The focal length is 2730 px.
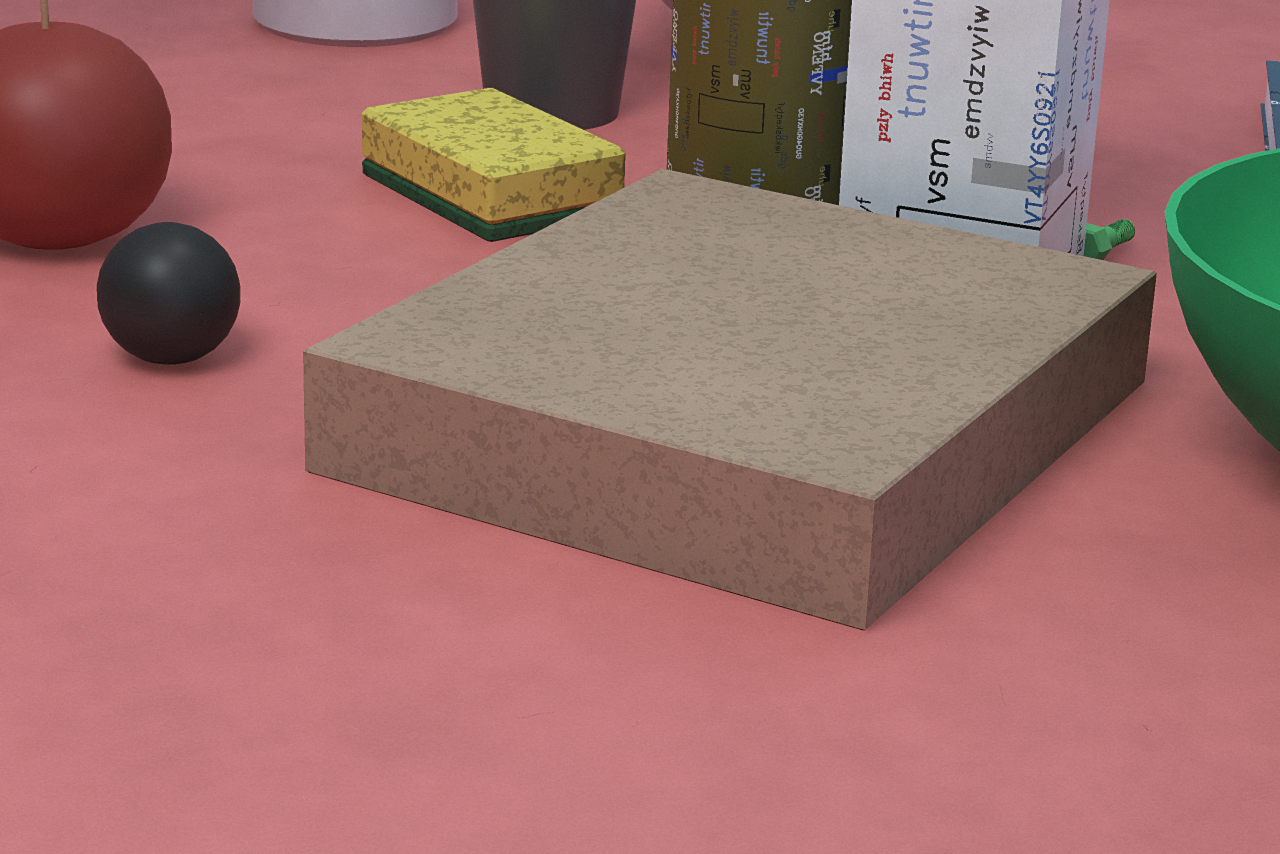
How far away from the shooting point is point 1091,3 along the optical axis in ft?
2.862

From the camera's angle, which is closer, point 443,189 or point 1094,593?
point 1094,593

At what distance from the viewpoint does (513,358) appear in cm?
74.0

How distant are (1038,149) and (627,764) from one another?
1.030 ft

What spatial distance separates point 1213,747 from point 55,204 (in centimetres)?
43.3

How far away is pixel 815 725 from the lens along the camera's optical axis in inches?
25.00

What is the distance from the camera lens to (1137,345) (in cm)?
82.1

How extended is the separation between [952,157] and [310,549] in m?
0.267

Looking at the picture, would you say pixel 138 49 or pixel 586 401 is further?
pixel 138 49

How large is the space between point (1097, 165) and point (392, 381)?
0.402 metres

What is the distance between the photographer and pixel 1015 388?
0.735 metres

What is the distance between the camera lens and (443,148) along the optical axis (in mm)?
950

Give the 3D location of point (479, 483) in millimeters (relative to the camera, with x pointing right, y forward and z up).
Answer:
(-43, 725, -15)

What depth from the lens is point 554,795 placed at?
0.602m

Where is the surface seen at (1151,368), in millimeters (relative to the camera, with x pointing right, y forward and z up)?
(159, 849, 18)

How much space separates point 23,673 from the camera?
646 mm

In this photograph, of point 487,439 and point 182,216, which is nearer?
point 487,439
